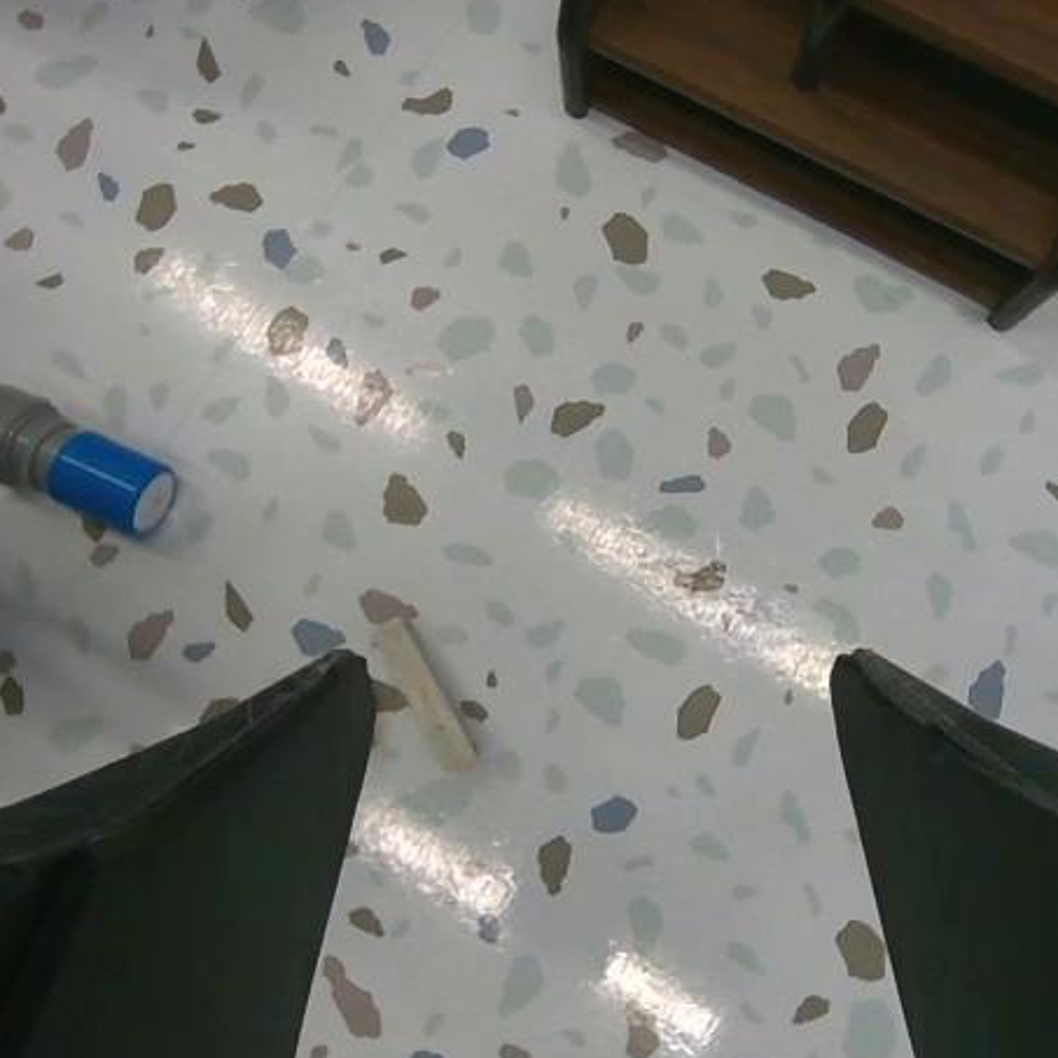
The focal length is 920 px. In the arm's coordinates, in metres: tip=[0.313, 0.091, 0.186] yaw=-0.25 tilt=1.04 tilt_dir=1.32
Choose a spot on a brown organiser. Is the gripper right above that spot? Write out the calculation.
Brown organiser: pixel (970, 127)
Going straight down, the gripper lands at: (602, 693)
Offset right in the image ~ 0.120 m
Offset up in the image ~ 0.182 m
Image right, in the arm's axes = (cos(yaw), sin(yaw)) = (cos(-0.25), sin(-0.25)) = (0.969, -0.247)
Image up, in the arm's axes = (-sin(yaw), cos(yaw)) = (0.247, 0.969)
Move = offset right * image right + offset up * image up = 0.120 * (0.969, -0.247) + 0.182 * (0.247, 0.969) = (0.161, 0.147) m
Goal = tip + move = (0.313, 0.091) + (0.161, 0.147) = (0.474, 0.238) m
Distance to move = sqrt(0.161**2 + 0.147**2) = 0.218 m
Lined up (within 0.02 m)? 0.218 >= 0.02, so no
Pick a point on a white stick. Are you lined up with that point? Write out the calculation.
White stick: pixel (398, 645)
Going straight down, the gripper lands at: (602, 693)
Offset right in the image ~ -0.068 m
Offset up in the image ~ 0.015 m
Image right, in the arm's axes = (cos(yaw), sin(yaw)) = (cos(-0.25), sin(-0.25)) = (0.969, -0.247)
Image up, in the arm's axes = (-sin(yaw), cos(yaw)) = (0.247, 0.969)
Move = offset right * image right + offset up * image up = -0.068 * (0.969, -0.247) + 0.015 * (0.247, 0.969) = (-0.062, 0.031) m
Goal = tip + move = (0.313, 0.091) + (-0.062, 0.031) = (0.251, 0.122) m
Distance to move = sqrt((-0.062)**2 + 0.031**2) = 0.069 m
Lined up (within 0.02 m)? 0.069 >= 0.02, so no
